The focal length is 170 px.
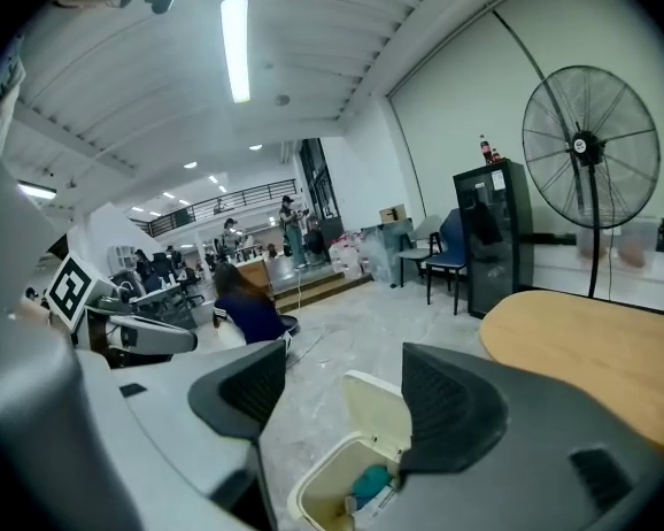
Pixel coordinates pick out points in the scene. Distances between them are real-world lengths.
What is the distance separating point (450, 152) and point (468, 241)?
119.1 centimetres

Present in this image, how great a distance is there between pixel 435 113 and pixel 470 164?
2.385ft

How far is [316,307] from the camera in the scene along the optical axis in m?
2.159

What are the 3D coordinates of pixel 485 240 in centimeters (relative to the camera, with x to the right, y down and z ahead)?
(95.5, -15.1, 85.3)

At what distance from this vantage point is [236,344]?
1.060 metres

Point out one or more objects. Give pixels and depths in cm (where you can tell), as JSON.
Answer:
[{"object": "standing fan", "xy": [591, 144]}, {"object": "black cabinet", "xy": [493, 237], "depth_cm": 79.5}, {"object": "bin", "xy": [321, 501]}]

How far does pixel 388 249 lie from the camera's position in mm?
1995

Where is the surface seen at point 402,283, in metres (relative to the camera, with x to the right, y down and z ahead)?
(0.866, 0.222, 2.026)

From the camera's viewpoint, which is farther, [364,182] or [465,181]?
[364,182]

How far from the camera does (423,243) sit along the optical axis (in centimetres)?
216.2

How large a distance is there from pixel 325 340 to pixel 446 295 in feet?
4.050

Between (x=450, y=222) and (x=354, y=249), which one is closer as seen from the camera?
(x=450, y=222)

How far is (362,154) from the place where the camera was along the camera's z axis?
2554mm

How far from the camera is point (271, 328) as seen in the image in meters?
1.114

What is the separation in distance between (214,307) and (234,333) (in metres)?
0.231

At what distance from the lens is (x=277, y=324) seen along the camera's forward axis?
1.164 metres

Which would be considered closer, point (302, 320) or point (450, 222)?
point (450, 222)

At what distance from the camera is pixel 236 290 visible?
112.3 cm
